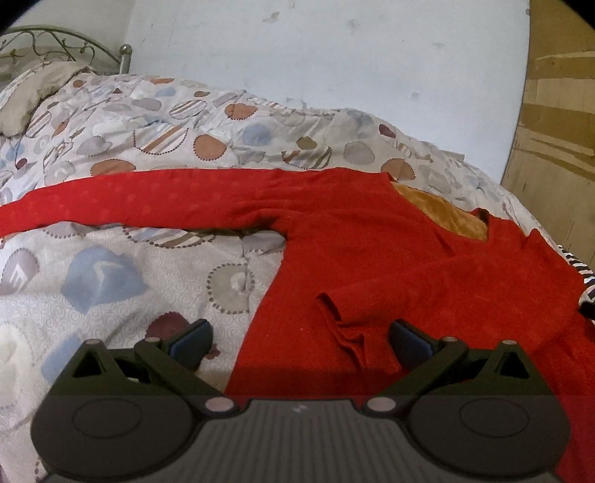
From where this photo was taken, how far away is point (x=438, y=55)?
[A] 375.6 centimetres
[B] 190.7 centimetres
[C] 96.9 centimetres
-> C
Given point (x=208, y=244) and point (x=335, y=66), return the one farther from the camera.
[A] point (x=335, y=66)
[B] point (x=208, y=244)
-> A
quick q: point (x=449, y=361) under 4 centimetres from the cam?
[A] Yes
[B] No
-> B
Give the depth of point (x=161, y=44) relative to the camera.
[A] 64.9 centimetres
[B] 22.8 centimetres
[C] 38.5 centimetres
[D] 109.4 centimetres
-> D
